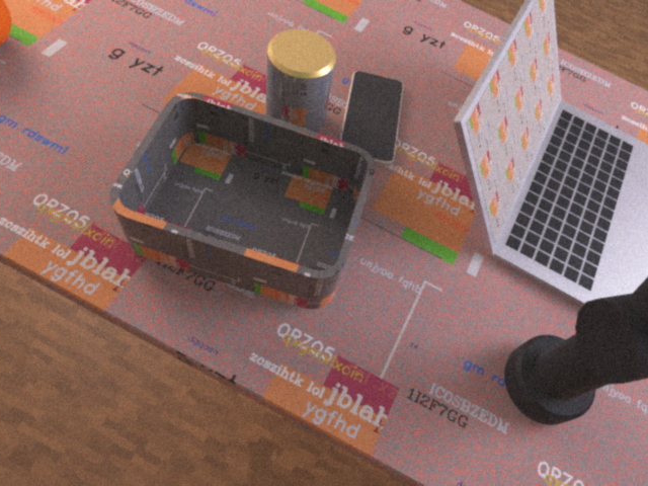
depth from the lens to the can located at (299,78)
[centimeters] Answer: It's roughly 53.8 cm from the lens.
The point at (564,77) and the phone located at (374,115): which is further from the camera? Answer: the point at (564,77)
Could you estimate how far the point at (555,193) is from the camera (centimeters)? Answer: Close to 62.7 cm.
